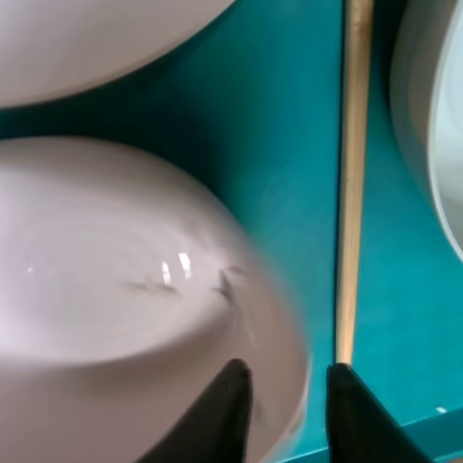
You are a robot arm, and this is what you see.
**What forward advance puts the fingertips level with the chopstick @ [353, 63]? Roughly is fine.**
6 centimetres more.

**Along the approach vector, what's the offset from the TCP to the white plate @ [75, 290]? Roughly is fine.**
4 centimetres ahead.

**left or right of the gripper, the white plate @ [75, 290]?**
Confirmed: left.

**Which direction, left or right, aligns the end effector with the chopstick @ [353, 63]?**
That's right.

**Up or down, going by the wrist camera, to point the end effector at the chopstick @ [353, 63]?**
Needs to go up.

